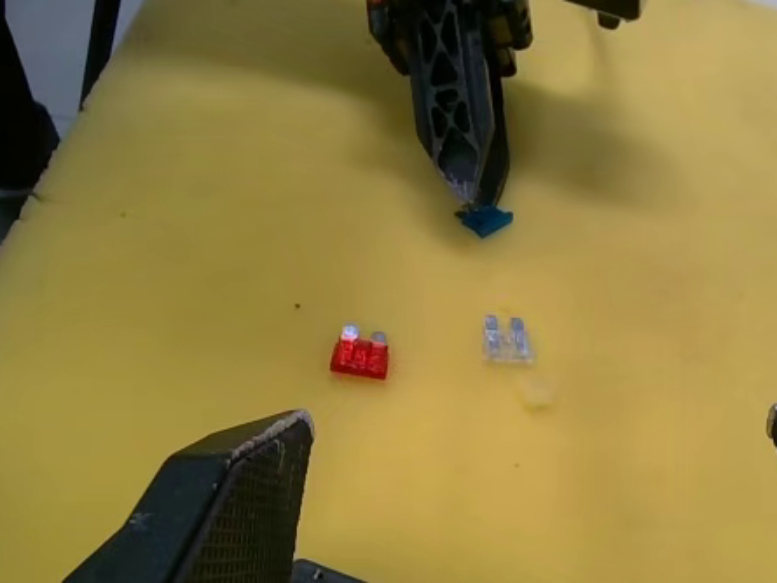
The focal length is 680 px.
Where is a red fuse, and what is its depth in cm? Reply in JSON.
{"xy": [360, 356], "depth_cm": 21.6}
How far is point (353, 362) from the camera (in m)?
0.215
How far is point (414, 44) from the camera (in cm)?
24.4
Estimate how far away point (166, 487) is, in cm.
7.0
